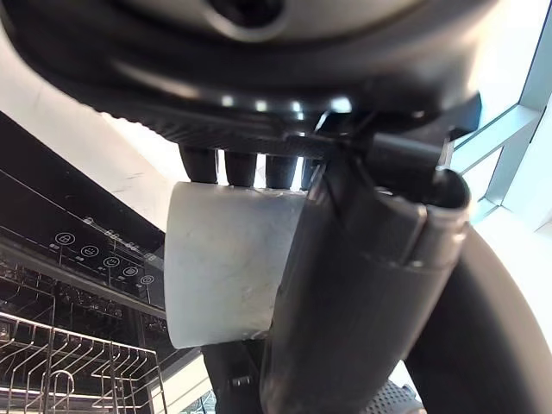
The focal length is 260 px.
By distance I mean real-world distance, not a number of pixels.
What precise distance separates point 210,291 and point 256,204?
0.125 feet

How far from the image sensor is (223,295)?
0.336 feet

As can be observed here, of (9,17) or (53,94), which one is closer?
(9,17)

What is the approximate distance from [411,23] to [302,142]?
31mm

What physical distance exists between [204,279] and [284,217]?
0.038m

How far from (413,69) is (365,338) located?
0.059 meters

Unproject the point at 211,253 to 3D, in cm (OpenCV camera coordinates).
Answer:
(-2.8, 1.4, 9.8)

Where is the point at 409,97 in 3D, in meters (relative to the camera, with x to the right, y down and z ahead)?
(0.024, -0.023, 0.051)

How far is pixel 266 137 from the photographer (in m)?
0.062

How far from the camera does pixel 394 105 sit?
0.053m

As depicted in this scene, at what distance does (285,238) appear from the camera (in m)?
0.100

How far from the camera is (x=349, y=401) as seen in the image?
0.250 ft

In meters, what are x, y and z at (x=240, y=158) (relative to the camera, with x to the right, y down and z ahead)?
(-0.018, -0.023, 0.101)

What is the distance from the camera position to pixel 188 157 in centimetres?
10.3

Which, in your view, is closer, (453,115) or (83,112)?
(453,115)

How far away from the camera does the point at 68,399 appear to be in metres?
0.382

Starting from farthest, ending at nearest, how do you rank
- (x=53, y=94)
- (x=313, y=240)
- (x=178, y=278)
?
(x=53, y=94) → (x=178, y=278) → (x=313, y=240)

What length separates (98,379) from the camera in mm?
400

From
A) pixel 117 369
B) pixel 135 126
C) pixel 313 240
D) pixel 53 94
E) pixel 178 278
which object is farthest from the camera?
pixel 117 369

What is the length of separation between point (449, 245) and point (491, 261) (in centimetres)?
4.2

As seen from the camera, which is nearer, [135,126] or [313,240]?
[313,240]

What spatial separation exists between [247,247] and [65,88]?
2.63 inches

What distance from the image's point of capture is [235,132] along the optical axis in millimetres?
62
